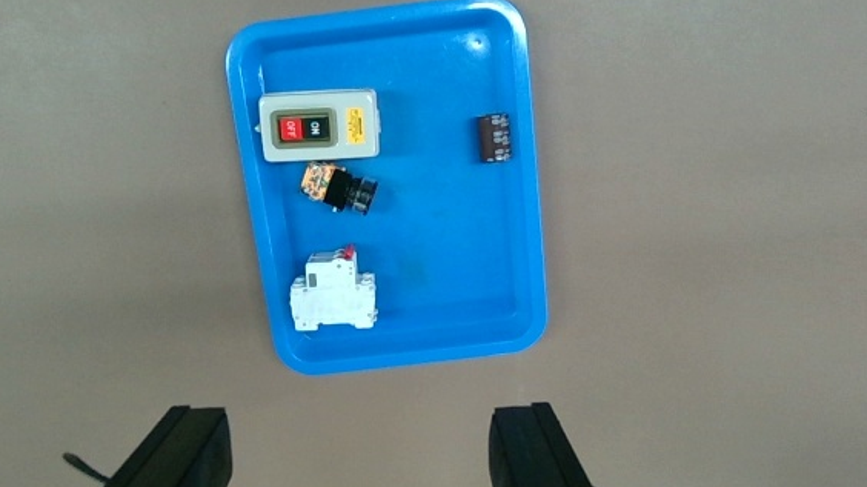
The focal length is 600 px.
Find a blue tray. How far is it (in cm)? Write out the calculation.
Position in the image: (449, 240)
Opposite edges: (371, 9), (411, 363)
Apparent span = √((411 - 371)² + (363 - 9)²) = 356 px
Real span ≈ 33.0 cm
Depth = focal length × real span / apparent span = 600 × 33.0 / 356 = 55.6 cm
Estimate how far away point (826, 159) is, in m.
0.567
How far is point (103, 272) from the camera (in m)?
0.587
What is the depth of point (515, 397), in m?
0.621
